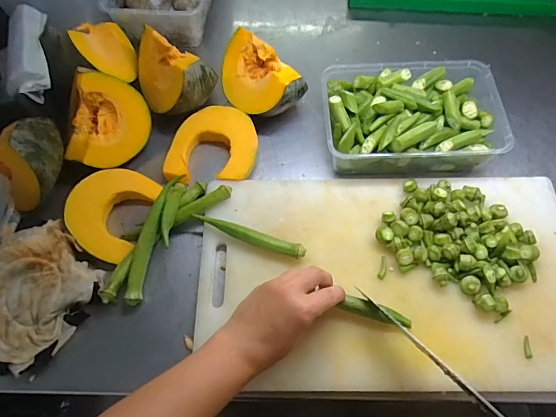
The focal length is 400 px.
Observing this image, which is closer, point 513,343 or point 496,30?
point 513,343

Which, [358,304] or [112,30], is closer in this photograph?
[358,304]

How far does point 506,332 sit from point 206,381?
32.0 cm

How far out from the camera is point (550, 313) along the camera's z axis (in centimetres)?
44.1

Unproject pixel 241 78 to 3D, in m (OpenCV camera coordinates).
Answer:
(-0.050, -0.178, 0.552)

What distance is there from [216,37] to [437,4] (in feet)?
1.218

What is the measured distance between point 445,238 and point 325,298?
0.582 feet

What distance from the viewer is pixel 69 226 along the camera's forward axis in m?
0.476

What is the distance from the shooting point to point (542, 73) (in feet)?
2.054

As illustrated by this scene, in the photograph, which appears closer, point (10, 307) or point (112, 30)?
point (10, 307)

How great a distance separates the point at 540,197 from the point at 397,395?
30.2 centimetres

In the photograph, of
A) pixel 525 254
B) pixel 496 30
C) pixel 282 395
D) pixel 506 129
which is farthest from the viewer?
pixel 496 30

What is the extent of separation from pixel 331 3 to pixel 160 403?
0.664 metres

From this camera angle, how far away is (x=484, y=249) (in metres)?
0.460

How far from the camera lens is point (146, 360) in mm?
451

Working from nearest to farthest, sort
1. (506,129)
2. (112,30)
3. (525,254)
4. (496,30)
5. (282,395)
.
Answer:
(282,395) → (525,254) → (506,129) → (112,30) → (496,30)

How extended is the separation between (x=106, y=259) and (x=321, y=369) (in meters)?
0.278

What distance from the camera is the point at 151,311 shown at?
471mm

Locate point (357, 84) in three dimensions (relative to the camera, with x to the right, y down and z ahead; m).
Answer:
(0.107, -0.168, 0.547)

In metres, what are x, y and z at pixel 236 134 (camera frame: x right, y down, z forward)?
(-0.056, -0.099, 0.543)

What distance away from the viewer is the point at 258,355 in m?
0.366

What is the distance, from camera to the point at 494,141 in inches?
20.31

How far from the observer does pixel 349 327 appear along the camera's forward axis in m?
0.444
